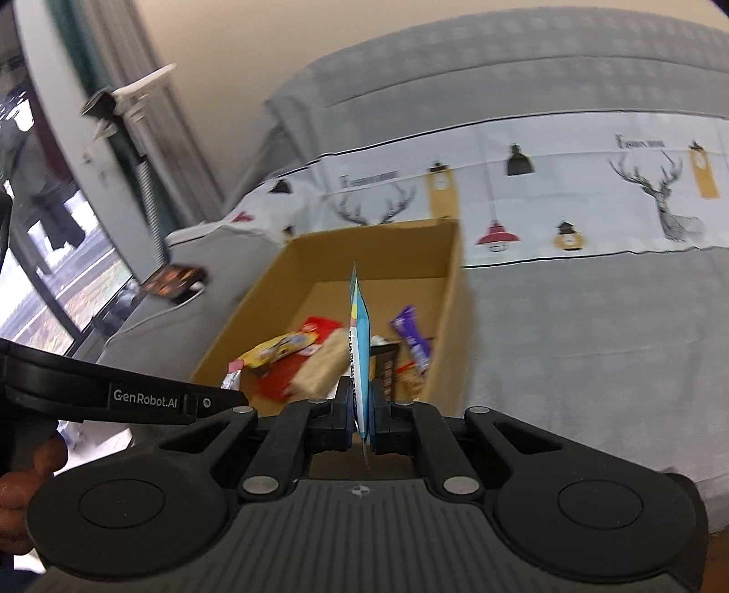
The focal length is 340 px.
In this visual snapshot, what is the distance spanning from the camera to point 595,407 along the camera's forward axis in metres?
0.307

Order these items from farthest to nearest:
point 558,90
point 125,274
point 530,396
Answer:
point 125,274, point 558,90, point 530,396

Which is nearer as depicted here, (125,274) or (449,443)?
(449,443)

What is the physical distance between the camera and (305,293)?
1.950 feet

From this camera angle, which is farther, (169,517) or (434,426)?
(434,426)

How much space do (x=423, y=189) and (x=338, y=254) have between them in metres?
0.249

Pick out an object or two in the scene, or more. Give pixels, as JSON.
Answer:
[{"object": "window", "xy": [55, 283]}, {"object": "long blue snack packet", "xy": [361, 328]}]

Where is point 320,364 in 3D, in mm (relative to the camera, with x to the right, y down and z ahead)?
(-54, 75, 432)

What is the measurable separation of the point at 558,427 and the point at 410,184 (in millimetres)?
549

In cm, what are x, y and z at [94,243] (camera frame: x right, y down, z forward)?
(-229.3, -53.8, 222.0)

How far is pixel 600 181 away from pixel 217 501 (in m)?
0.720

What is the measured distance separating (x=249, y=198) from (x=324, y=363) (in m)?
0.497

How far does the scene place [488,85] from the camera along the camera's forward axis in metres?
0.552

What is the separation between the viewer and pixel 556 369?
366 millimetres

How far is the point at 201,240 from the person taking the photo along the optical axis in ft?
1.971

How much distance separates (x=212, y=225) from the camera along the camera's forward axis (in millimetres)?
608

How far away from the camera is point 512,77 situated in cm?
52.7

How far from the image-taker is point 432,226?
469mm
